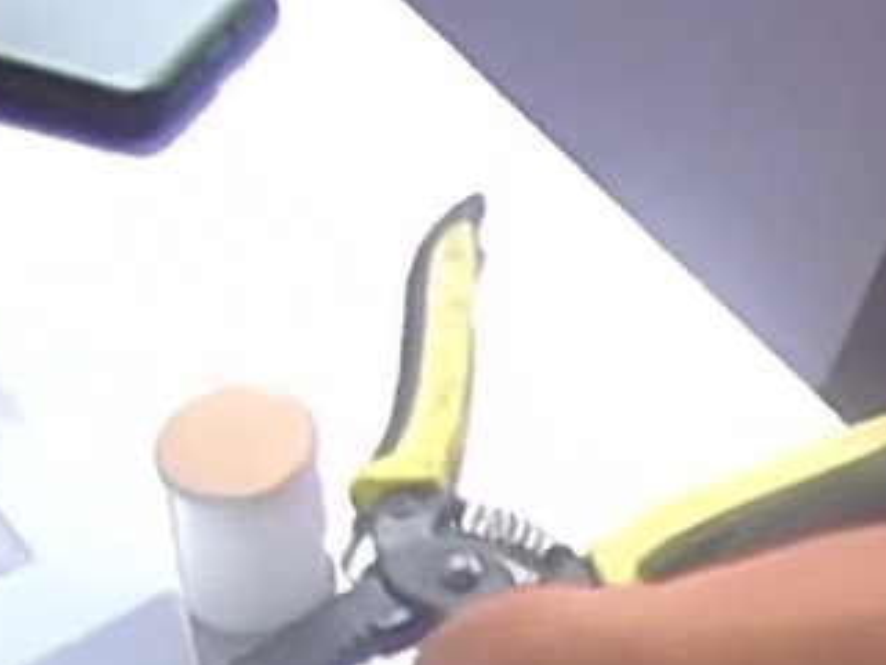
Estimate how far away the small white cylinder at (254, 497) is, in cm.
44.0
